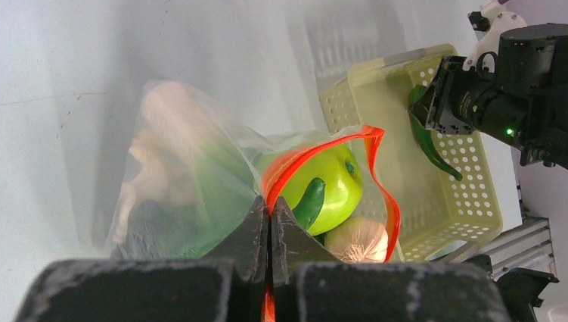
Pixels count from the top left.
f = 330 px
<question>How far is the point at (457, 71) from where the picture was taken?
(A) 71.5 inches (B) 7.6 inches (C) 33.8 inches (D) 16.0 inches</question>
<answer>D</answer>
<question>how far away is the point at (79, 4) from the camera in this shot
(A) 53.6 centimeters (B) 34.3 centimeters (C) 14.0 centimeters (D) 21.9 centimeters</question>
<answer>B</answer>
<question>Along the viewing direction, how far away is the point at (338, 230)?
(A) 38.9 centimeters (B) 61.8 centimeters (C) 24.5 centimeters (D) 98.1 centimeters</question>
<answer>C</answer>
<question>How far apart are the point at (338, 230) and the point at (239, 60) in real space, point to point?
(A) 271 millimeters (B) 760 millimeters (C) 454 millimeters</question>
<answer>A</answer>
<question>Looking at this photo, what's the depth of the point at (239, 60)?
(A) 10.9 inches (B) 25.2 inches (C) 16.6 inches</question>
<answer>C</answer>
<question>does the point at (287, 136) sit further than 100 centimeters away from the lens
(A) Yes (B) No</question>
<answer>B</answer>
